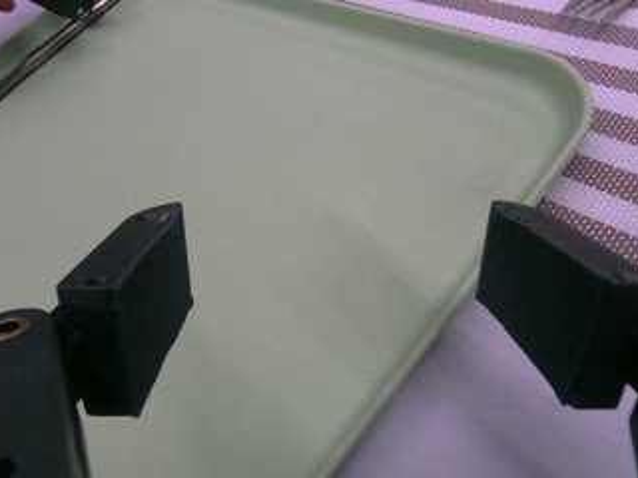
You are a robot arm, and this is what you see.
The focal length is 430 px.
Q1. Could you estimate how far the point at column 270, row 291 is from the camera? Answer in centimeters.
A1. Its depth is about 16.0 cm.

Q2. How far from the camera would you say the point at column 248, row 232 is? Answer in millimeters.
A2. Somewhere near 177 mm.

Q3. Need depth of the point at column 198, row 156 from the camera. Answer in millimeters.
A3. Close to 209 mm.

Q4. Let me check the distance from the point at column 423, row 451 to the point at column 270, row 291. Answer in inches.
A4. Just about 2.9 in.

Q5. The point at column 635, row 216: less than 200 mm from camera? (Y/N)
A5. Y

